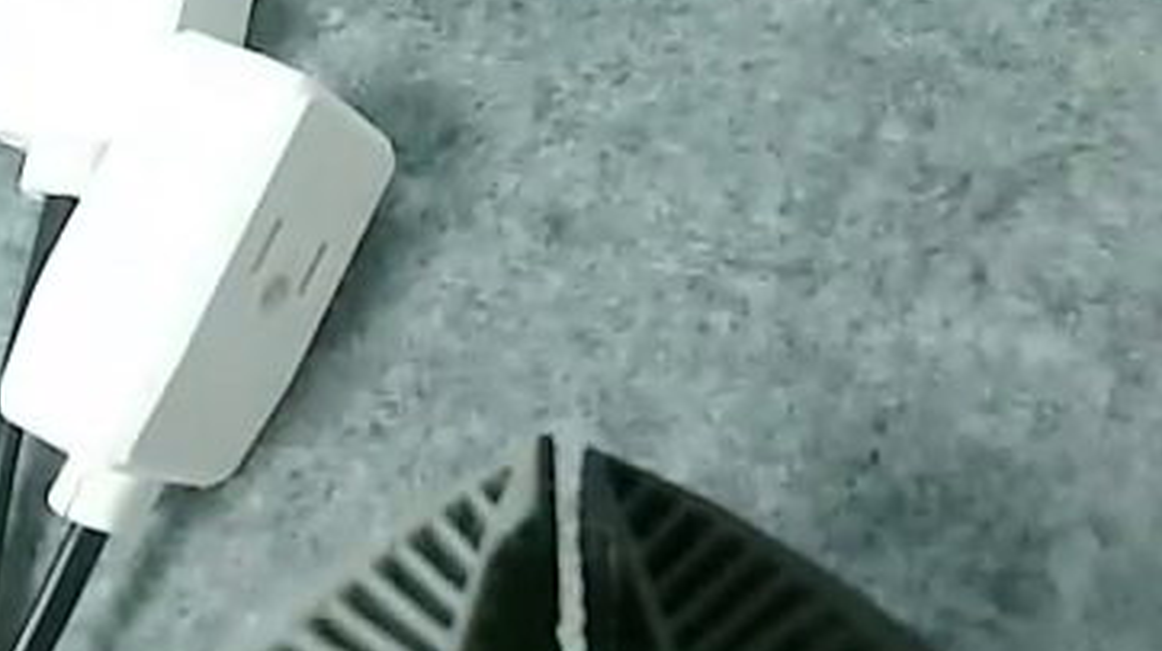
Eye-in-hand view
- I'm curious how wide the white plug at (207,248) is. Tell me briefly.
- 3.1 centimetres, roughly.
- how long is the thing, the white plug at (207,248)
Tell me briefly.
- My estimate is 5.7 centimetres.
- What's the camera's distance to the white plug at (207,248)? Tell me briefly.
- It's 16.1 centimetres away.
